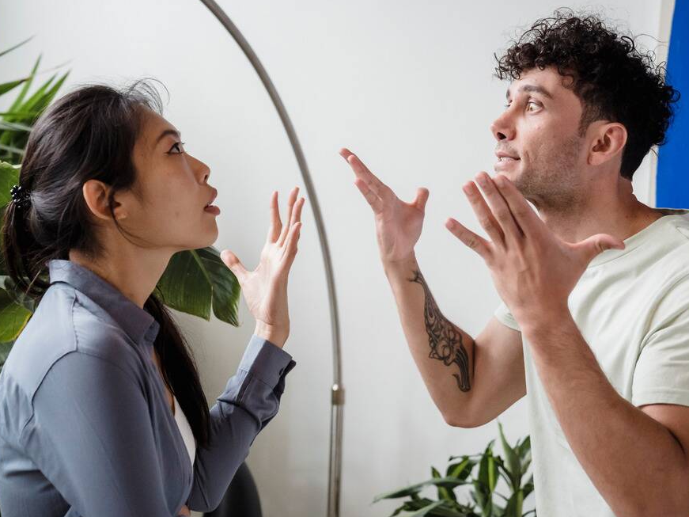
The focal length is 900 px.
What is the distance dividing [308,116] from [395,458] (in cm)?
117

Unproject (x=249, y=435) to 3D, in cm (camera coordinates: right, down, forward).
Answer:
(-15, 29, 148)

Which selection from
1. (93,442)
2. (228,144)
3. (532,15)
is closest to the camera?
(93,442)

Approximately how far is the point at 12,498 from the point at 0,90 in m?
2.03

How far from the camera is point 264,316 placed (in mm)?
1492

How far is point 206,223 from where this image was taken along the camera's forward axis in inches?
54.7

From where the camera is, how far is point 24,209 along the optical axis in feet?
4.46

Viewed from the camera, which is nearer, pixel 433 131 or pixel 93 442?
pixel 93 442

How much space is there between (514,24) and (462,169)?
46 centimetres

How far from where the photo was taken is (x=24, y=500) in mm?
1131

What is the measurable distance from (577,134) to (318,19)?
151 centimetres

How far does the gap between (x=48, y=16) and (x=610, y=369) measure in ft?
8.78

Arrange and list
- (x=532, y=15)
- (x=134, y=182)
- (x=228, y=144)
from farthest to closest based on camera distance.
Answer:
(x=228, y=144) → (x=532, y=15) → (x=134, y=182)

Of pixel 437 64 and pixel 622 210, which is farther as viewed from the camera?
pixel 437 64

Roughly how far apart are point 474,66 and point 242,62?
834 mm

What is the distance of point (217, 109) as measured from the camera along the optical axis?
10.3 ft

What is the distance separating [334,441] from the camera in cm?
292

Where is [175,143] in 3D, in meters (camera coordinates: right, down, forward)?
(-0.26, -0.17, 1.38)

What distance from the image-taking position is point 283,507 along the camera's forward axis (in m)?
3.18

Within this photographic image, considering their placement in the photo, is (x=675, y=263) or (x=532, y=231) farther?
(x=675, y=263)

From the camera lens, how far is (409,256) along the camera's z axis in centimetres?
168

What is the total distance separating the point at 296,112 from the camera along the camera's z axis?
300cm

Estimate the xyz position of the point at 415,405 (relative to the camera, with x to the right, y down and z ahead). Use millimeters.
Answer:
(233, 482, 2944)
